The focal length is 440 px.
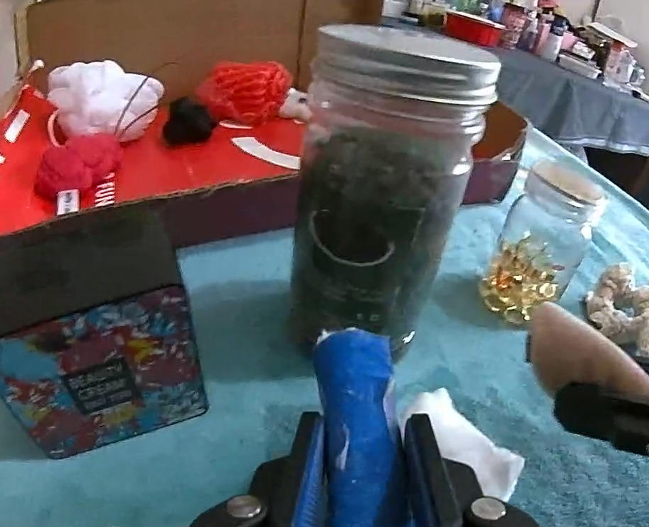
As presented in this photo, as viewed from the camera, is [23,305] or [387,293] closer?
[23,305]

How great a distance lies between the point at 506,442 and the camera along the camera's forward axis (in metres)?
0.15

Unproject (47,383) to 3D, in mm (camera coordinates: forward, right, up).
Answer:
(108, -84, -33)

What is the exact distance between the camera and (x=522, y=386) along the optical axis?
176 mm

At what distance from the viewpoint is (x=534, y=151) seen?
1.445 feet

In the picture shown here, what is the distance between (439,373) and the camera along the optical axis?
0.18 m

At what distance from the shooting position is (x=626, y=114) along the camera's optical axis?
101.5cm

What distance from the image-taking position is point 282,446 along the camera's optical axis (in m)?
0.15

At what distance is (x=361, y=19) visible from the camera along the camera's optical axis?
0.43 meters

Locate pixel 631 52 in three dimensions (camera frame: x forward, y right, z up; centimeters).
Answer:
(136.8, 127.6, 97.2)

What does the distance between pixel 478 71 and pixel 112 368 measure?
0.14 meters

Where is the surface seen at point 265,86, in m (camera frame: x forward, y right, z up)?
(0.356, -0.054, 0.155)

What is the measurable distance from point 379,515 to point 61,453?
0.12 metres

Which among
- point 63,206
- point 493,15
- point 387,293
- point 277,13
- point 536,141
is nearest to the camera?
point 387,293

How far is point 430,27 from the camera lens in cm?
111.7

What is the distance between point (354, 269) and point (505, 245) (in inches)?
4.01

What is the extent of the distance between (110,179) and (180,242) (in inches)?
4.25

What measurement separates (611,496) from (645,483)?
0.02 m

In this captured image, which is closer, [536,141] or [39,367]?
[39,367]

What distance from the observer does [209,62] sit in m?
0.40

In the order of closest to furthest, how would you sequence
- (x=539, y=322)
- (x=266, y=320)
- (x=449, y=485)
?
(x=449, y=485), (x=539, y=322), (x=266, y=320)

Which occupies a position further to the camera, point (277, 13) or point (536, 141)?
point (536, 141)
